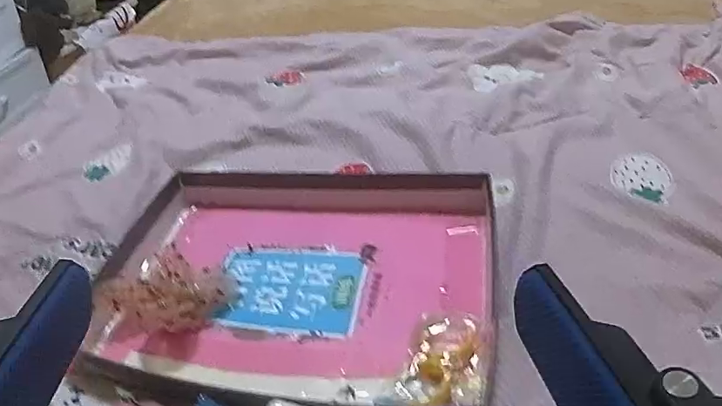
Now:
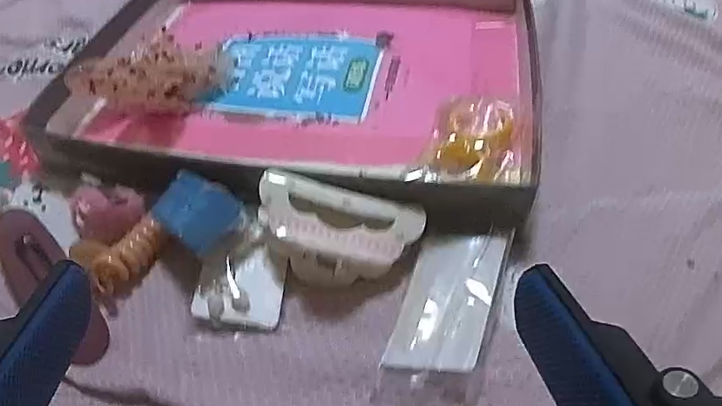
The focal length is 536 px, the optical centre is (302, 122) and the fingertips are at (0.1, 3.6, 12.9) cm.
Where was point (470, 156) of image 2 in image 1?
[438, 372]
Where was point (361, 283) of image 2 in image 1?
out of view
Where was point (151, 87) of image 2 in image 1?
[169, 313]
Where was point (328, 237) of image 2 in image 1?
out of view
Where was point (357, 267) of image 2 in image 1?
out of view
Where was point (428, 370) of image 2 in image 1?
out of view
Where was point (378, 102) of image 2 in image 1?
[362, 318]
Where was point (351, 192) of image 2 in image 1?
out of view
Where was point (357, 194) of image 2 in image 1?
out of view
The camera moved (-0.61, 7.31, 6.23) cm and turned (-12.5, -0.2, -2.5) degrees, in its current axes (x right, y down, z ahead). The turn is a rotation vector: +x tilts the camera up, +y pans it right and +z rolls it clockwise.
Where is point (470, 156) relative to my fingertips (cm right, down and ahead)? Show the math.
Match in image 1: (438, 372)
Lens distortion: too large to triangulate
Depth by eye ≈ 26.1 cm
Right of the camera ≈ 8.5 cm
Down from the camera ≈ 1.7 cm
From the fingertips = (right, down, depth) - fingertips = (8.5, 1.7, 26.1) - (0.1, 3.6, 12.9) = (8.4, -1.9, 13.2) cm
Between the fingers? no
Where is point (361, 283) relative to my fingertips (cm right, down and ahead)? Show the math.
Match in image 1: out of view, so can't triangulate
Depth by eye ≈ 23.3 cm
Right of the camera ≈ 2.7 cm
Down from the camera ≈ 7.3 cm
From the fingertips = (right, down, depth) - fingertips = (2.7, 7.3, 23.3) - (0.1, 3.6, 12.9) = (2.6, 3.7, 10.4) cm
Between the fingers? no
